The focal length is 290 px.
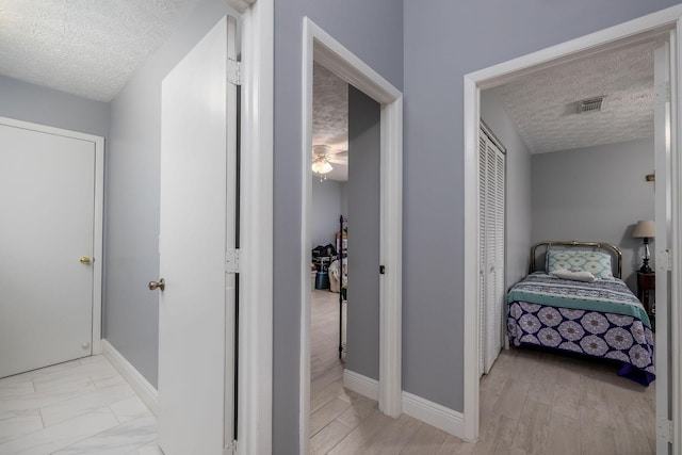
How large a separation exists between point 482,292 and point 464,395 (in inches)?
35.2

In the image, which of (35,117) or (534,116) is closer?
(35,117)

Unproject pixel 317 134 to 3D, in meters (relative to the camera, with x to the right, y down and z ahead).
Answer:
(-0.34, -1.31, 4.12)

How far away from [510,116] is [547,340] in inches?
97.2

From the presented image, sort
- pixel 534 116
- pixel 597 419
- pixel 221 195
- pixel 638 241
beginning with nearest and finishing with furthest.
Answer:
pixel 221 195, pixel 597 419, pixel 534 116, pixel 638 241

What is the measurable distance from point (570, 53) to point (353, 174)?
4.59 feet

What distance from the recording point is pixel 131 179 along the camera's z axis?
2383 millimetres

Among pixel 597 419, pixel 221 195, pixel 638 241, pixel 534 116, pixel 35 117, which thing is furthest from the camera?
pixel 638 241

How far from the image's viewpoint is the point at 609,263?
400 centimetres

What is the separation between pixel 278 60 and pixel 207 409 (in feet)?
4.88

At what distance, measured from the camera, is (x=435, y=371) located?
6.06 ft

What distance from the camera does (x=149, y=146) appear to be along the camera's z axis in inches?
82.4

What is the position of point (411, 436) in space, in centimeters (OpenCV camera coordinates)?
(42, 124, 173)

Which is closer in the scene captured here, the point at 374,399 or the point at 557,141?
the point at 374,399

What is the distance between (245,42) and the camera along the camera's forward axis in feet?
3.77

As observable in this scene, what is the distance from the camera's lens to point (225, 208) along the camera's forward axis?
1144mm

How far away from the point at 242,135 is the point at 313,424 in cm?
177

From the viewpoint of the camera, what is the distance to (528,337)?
294cm

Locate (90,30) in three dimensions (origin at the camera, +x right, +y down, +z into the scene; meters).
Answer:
(-1.65, -1.30, 1.92)

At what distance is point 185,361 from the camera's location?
1.38m

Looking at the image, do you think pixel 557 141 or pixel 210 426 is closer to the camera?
pixel 210 426

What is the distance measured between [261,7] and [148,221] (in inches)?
64.5

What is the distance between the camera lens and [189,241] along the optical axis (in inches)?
53.9
